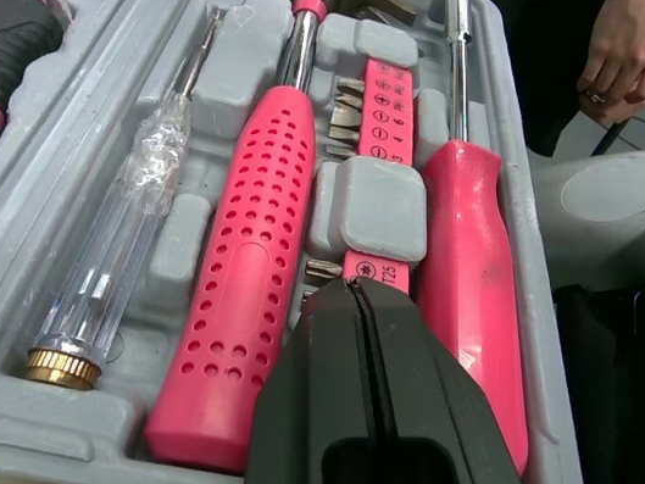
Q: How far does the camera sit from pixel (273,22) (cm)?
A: That's 14.9 centimeters.
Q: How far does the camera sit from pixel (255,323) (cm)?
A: That's 9.3 centimeters.
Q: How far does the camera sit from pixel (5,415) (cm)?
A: That's 7.5 centimeters.
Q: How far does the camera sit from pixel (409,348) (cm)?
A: That's 6.7 centimeters.
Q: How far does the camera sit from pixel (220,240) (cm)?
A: That's 10.3 centimeters.
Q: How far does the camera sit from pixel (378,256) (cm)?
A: That's 11.0 centimeters.
